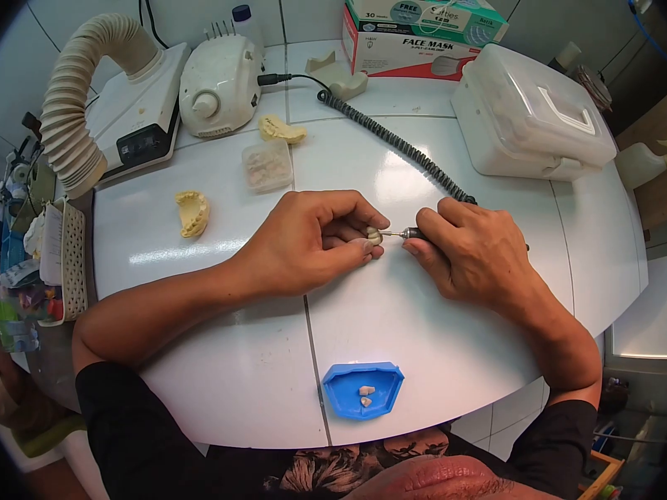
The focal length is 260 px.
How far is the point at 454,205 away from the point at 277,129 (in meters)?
0.219

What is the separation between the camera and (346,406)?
241mm

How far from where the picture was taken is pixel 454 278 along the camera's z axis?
0.222 m

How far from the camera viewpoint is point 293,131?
275 millimetres

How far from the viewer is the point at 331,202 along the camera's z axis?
0.212 m

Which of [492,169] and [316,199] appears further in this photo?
[492,169]

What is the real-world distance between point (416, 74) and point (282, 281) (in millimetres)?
348

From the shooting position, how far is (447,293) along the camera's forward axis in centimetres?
23.5

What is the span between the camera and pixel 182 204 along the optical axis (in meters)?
0.262

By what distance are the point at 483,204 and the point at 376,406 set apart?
0.287m

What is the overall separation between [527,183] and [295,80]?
1.262 ft

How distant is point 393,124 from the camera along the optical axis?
11.91 inches

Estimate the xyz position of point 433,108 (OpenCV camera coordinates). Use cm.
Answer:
(14.3, -20.5, 30.9)

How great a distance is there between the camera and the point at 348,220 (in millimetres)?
253

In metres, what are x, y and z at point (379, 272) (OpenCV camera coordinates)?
(0.049, 0.024, 0.268)

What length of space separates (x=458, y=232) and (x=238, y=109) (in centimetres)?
28.3

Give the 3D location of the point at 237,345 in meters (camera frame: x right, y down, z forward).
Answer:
(-0.106, 0.105, 0.255)

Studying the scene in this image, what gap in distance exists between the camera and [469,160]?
295 millimetres

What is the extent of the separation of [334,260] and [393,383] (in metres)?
0.153
